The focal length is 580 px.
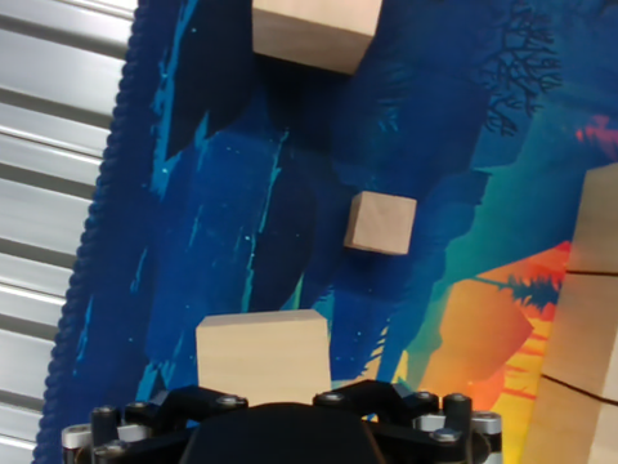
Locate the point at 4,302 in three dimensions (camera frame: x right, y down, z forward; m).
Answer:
(-0.167, 0.038, 0.313)

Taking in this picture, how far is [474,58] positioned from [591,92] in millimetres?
72

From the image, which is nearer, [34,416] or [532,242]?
[34,416]

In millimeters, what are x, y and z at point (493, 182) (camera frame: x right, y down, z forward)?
(107, -29, 342)

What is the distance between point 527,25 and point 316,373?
0.237 metres

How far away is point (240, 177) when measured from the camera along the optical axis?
328 millimetres

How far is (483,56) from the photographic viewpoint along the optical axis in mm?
345

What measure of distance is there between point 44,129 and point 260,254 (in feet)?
0.455

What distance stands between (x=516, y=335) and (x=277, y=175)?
0.165 m

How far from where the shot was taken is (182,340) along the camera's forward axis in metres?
0.321

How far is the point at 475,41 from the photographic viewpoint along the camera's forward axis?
1.130 feet

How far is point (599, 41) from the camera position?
0.352 metres

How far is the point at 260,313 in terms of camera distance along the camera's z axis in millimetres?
314

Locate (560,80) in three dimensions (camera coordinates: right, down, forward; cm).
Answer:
(14.7, -8.8, 34.8)

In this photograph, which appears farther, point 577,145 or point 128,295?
point 577,145

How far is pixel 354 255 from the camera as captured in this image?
0.332 meters

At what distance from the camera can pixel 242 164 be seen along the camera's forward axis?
32.8 cm

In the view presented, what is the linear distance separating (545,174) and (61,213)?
0.907ft

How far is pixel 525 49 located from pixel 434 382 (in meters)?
0.199

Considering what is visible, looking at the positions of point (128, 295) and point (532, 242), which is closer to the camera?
point (128, 295)

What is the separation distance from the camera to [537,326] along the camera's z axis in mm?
340
